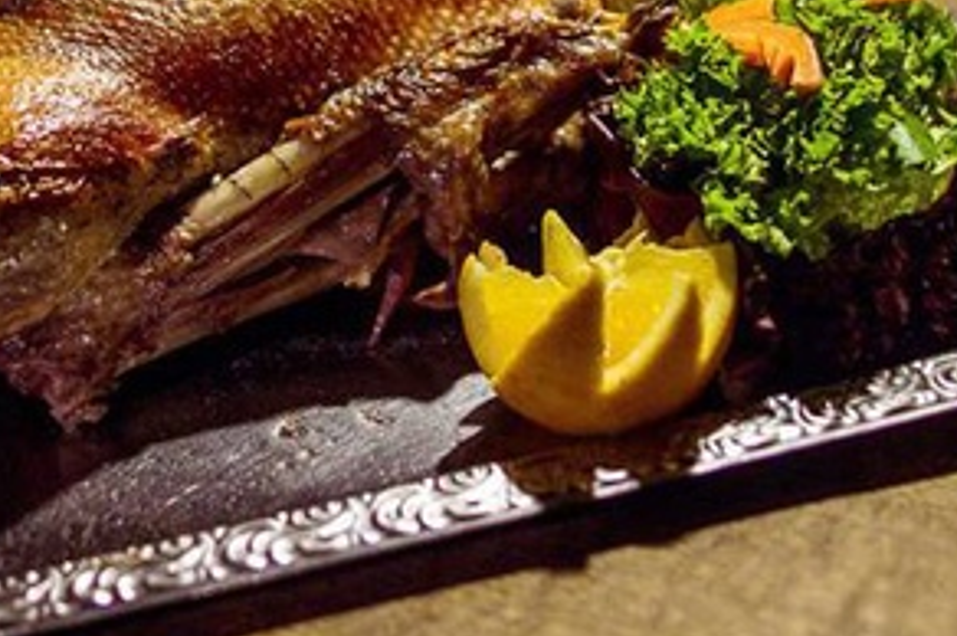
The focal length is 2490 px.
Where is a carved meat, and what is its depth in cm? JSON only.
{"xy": [54, 106], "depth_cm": 69.1}
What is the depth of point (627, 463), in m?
0.65
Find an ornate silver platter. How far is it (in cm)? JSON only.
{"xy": [47, 503], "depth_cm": 67.5}
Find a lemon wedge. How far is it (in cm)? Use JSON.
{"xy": [601, 326], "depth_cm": 65.3}
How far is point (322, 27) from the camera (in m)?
0.73
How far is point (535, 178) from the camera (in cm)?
73.4
